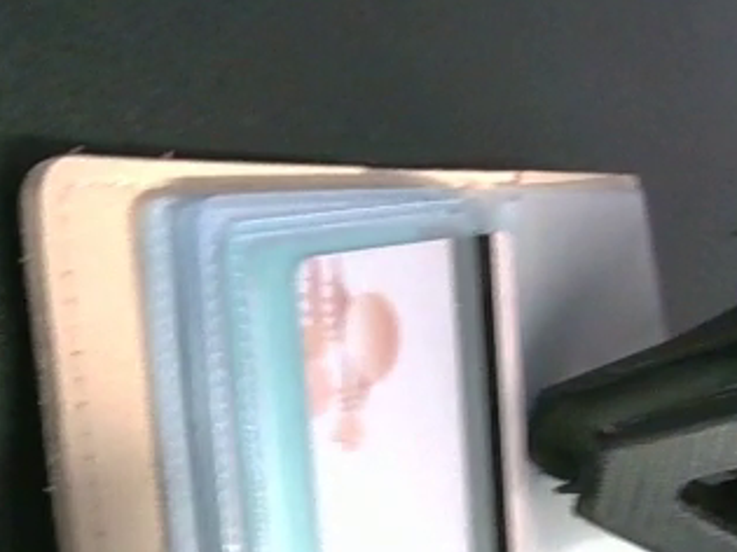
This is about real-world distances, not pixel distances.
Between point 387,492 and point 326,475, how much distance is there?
1.4cm

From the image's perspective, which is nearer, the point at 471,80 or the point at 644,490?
the point at 644,490

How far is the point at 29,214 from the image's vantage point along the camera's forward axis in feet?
0.327

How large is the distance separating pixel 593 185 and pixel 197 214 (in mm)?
115

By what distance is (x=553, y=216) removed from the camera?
183 millimetres

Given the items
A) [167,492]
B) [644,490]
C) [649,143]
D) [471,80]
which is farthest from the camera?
[649,143]

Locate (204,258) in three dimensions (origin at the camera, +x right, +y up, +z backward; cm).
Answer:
(-2.0, 0.2, -11.0)

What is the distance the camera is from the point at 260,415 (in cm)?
11.4

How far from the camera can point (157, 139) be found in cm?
11.6

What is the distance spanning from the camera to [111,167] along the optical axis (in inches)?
4.19

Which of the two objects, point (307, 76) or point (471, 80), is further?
point (471, 80)

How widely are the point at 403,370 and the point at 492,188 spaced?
1.81 inches

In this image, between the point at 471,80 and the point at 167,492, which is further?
the point at 471,80

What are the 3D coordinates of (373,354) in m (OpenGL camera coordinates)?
(0.001, -0.011, -0.131)

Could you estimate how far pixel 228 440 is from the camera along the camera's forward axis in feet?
0.363

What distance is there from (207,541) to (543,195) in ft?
0.331

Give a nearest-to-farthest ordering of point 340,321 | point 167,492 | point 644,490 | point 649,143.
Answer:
point 167,492 < point 340,321 < point 644,490 < point 649,143

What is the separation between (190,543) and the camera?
0.107 m

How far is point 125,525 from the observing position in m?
0.102

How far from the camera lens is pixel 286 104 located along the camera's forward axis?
13.5cm

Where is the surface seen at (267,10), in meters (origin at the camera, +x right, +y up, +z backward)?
(-0.014, 0.037, -0.133)

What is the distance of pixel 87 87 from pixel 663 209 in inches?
6.76

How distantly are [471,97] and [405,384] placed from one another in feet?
0.204
